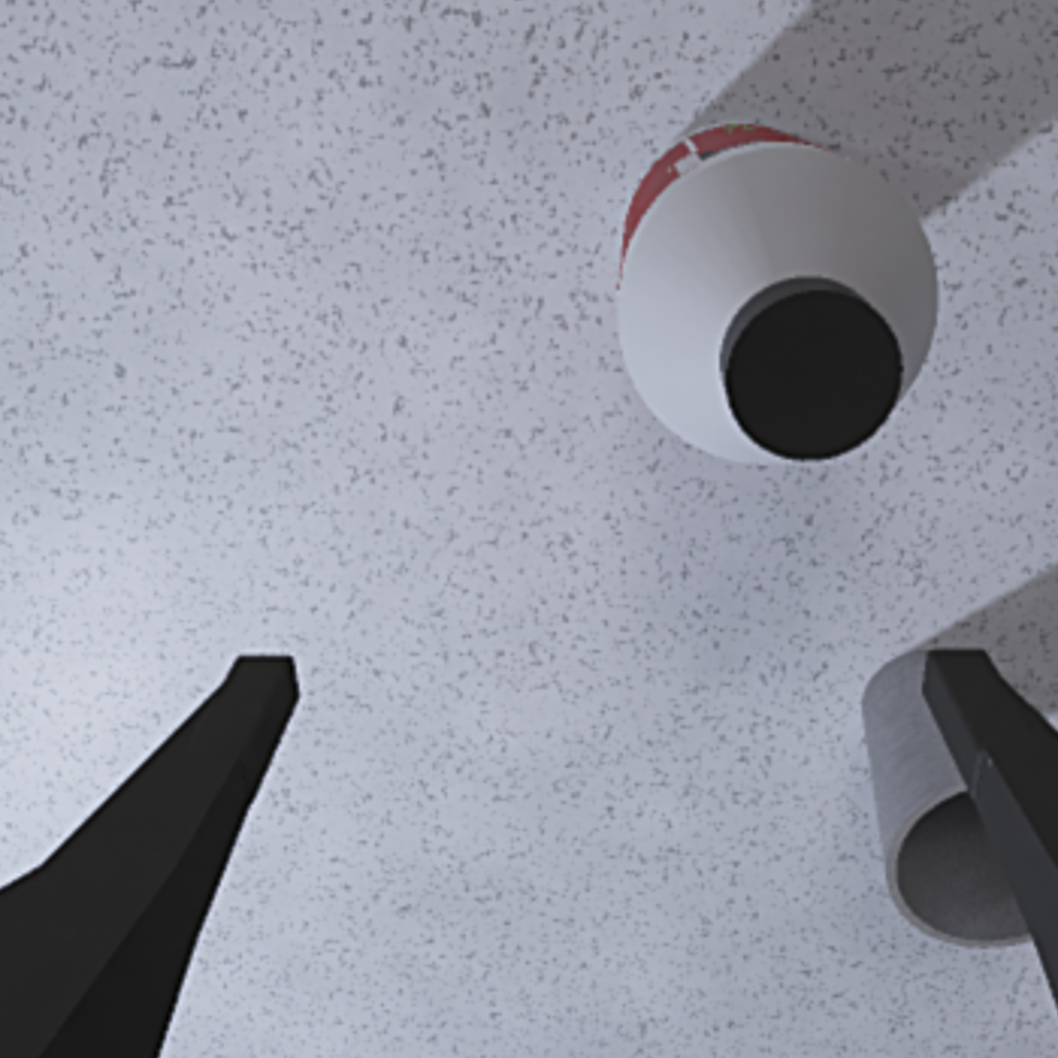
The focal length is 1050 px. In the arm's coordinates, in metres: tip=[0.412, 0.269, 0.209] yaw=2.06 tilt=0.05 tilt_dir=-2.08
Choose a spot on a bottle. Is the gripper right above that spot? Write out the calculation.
Bottle: at (790, 337)
Spot straight below the gripper: (625, 317)
Error right in the image ~ 0.029 m
Error up in the image ~ 0.033 m
Image right, in the arm's axes = (cos(yaw), sin(yaw)) = (cos(2.06), sin(2.06)) = (-0.470, 0.883)
Image up, in the arm's axes = (-sin(yaw), cos(yaw)) = (-0.883, -0.470)
Move = error right * image right + error up * image up = 0.029 * (-0.470, 0.883) + 0.033 * (-0.883, -0.470) = (-0.043, 0.010) m
Target = tip + move = (0.412, 0.269) + (-0.043, 0.010) = (0.369, 0.279) m
Length of the move = sqrt((-0.043)**2 + 0.010**2) = 0.044 m
Lined up (within 0.02 m)? 0.044 >= 0.02, so no
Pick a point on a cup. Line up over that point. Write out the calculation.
Cup: at (944, 841)
Spot straight below the gripper: (625, 317)
Error right in the image ~ 0.110 m
Error up in the image ~ -0.172 m
Image right, in the arm's axes = (cos(yaw), sin(yaw)) = (cos(2.06), sin(2.06)) = (-0.470, 0.883)
Image up, in the arm's axes = (-sin(yaw), cos(yaw)) = (-0.883, -0.470)
Move = error right * image right + error up * image up = 0.110 * (-0.470, 0.883) + (-0.172) * (-0.883, -0.470) = (0.100, 0.178) m
Target = tip + move = (0.412, 0.269) + (0.100, 0.178) = (0.512, 0.447) m
Length of the move = sqrt(0.100**2 + 0.178**2) = 0.204 m
Lined up to begin with (within 0.02 m)? 0.204 >= 0.02, so no
